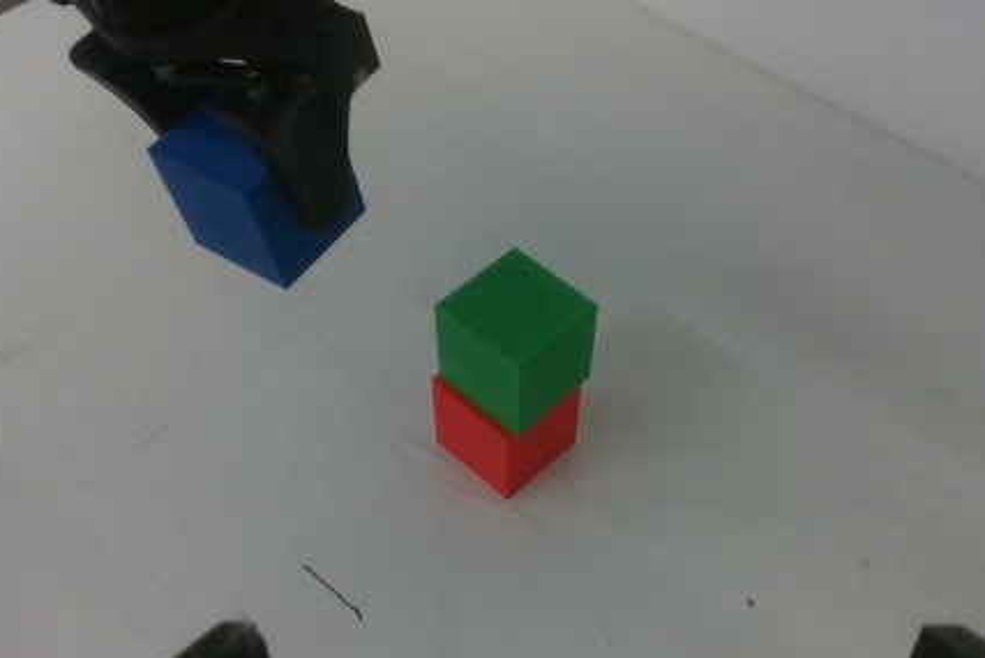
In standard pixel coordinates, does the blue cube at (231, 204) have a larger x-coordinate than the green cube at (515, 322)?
no
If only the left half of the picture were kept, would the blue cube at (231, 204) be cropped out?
no
